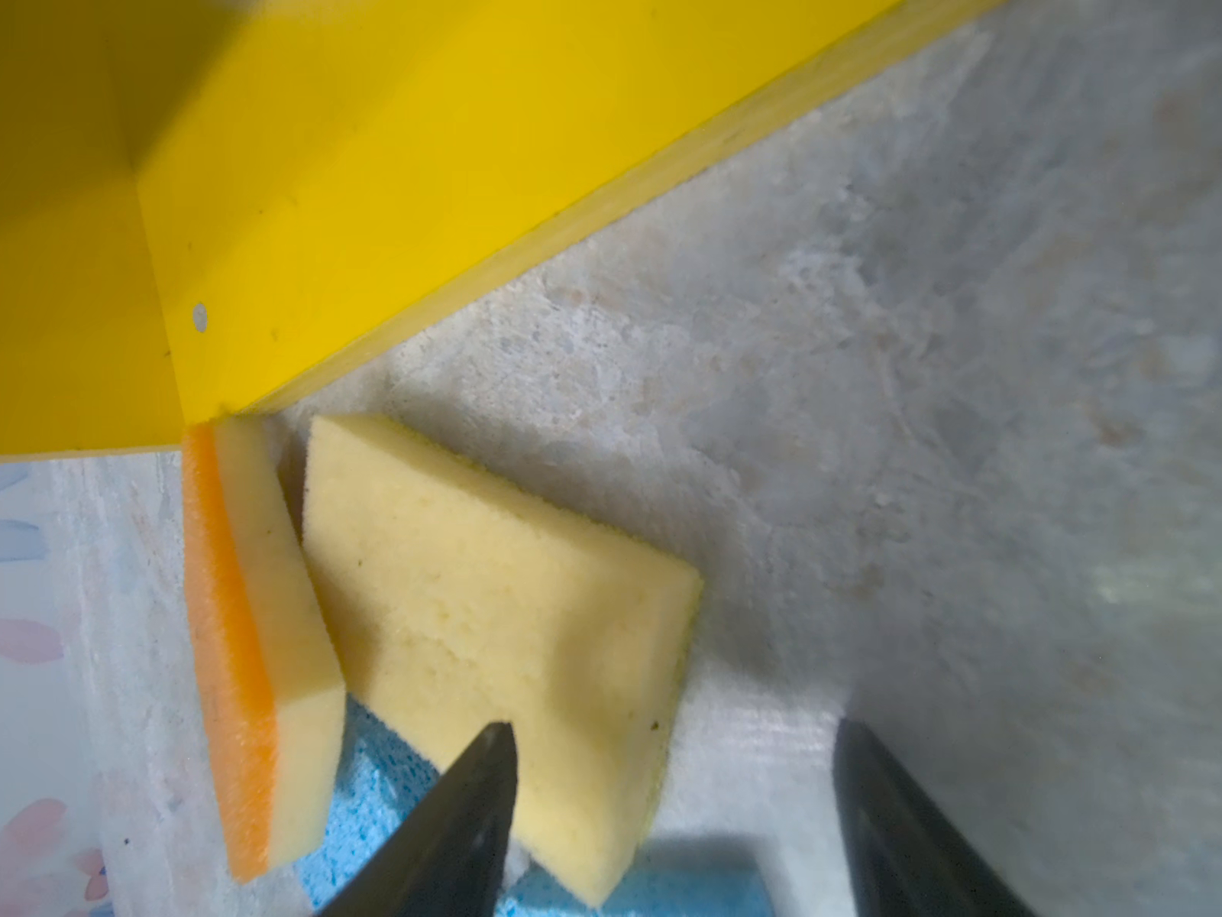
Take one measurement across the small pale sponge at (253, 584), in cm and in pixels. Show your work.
True size ≈ 12.9 cm
Edge pixels: (227, 419), (298, 856)
Size in the image = sqrt((298 - 227)^2 + (856 - 419)^2) = 443 px
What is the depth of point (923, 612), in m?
0.09
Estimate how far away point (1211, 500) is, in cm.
7.1
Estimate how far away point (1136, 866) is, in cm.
7.8
